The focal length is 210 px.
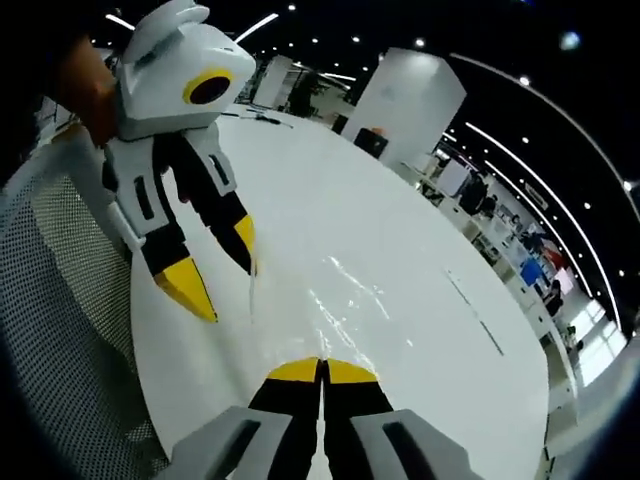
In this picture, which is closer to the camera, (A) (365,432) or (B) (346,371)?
(A) (365,432)

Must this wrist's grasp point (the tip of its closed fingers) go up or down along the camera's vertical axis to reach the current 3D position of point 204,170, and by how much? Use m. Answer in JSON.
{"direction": "up", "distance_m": 0.114}

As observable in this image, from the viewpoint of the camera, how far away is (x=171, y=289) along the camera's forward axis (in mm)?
98

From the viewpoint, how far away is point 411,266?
404 millimetres

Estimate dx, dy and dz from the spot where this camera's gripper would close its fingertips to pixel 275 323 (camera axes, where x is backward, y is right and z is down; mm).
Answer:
(-72, -56, 14)

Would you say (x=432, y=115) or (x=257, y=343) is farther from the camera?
(x=432, y=115)

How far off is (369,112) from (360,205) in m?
2.338

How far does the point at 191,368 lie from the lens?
0.428ft

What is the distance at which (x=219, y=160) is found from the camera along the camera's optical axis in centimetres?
13.6

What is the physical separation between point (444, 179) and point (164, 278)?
2373 mm

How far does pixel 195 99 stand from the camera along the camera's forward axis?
0.076 m

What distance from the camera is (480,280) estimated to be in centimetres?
58.4

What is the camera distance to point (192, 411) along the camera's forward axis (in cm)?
10.5

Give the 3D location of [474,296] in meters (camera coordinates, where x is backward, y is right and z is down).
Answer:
(-0.465, 0.426, 0.118)

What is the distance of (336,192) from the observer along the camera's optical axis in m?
0.510

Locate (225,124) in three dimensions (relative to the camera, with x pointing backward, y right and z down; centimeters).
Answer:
(-61.0, -34.9, -47.4)

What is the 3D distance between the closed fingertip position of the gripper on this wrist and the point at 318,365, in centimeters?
3.4

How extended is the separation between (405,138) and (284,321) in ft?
8.471

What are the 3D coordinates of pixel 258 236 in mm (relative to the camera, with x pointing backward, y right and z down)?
(-278, -85, -24)

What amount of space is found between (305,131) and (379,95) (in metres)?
1.784

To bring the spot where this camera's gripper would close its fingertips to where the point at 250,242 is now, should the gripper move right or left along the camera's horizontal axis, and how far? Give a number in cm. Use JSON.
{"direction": "left", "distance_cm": 6.6}

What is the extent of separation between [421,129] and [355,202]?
2.345 meters

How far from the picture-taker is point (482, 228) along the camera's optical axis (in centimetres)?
170.1

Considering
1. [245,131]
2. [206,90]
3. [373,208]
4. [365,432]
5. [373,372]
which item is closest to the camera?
[365,432]

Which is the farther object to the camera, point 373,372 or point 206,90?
point 373,372

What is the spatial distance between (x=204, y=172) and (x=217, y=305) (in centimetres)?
12.4

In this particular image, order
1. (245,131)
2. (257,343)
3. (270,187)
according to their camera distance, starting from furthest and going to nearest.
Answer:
(245,131)
(270,187)
(257,343)
